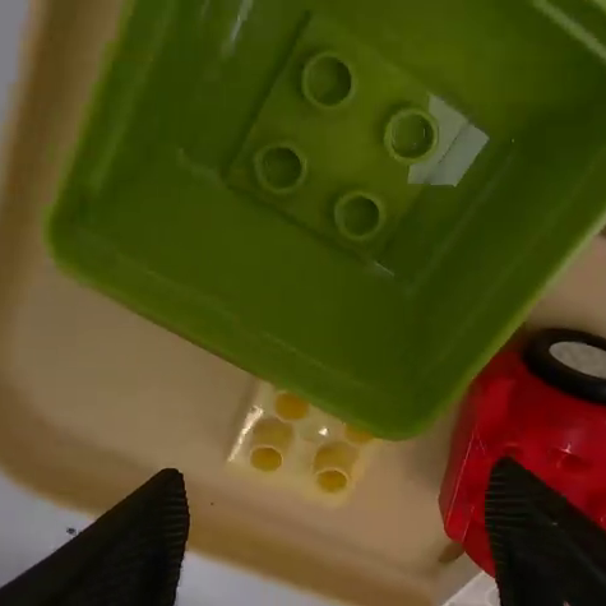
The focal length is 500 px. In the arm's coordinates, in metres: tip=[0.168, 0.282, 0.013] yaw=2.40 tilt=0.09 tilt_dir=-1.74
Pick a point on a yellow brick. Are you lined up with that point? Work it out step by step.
Yellow brick: pixel (299, 447)
Where the gripper would land: (342, 372)
Offset right in the image ≈ -0.011 m
Offset up in the image ≈ -0.017 m
Image right, in the arm's axes = (cos(yaw), sin(yaw)) = (cos(2.40), sin(2.40)) = (-0.737, 0.675)
Image up, in the arm's axes = (-sin(yaw), cos(yaw)) = (-0.675, -0.737)
Move = offset right × image right + offset up × image up = -0.011 × (-0.737, 0.675) + (-0.017) × (-0.675, -0.737) = (0.020, 0.005) m
New position = tip + move = (0.168, 0.282) + (0.020, 0.005) = (0.188, 0.287) m
Distance to move = √(0.020² + 0.005²) = 0.021 m
Lined up (within 0.02 m)? 0.021 ≥ 0.02, so no
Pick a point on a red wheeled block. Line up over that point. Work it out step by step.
Red wheeled block: pixel (590, 447)
Where the gripper would land: (342, 372)
Offset right in the image ≈ 0.059 m
Offset up in the image ≈ -0.005 m
Image right, in the arm's axes = (cos(yaw), sin(yaw)) = (cos(2.40), sin(2.40)) = (-0.737, 0.675)
Image up, in the arm's axes = (-sin(yaw), cos(yaw)) = (-0.675, -0.737)
Move = offset right × image right + offset up × image up = 0.059 × (-0.737, 0.675) + (-0.005) × (-0.675, -0.737) = (-0.040, 0.044) m
New position = tip + move = (0.168, 0.282) + (-0.040, 0.044) = (0.128, 0.326) m
Distance to move = √((-0.040)² + 0.044²) = 0.059 m
Lined up before moving (within 0.02 m)? 0.059 ≥ 0.02, so no
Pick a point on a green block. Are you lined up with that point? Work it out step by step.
Green block: pixel (334, 192)
Where the gripper would land: (342, 372)
Offset right in the image ≈ -0.001 m
Offset up in the image ≈ 0.052 m
Image right, in the arm's axes = (cos(yaw), sin(yaw)) = (cos(2.40), sin(2.40)) = (-0.737, 0.675)
Image up, in the arm's axes = (-sin(yaw), cos(yaw)) = (-0.675, -0.737)
Move = offset right × image right + offset up × image up = -0.001 × (-0.737, 0.675) + 0.052 × (-0.675, -0.737) = (-0.034, -0.039) m
New position = tip + move = (0.168, 0.282) + (-0.034, -0.039) = (0.134, 0.243) m
Distance to move = √((-0.034)² + (-0.039)²) = 0.052 m
Lined up (within 0.02 m)? 0.052 ≥ 0.02, so no
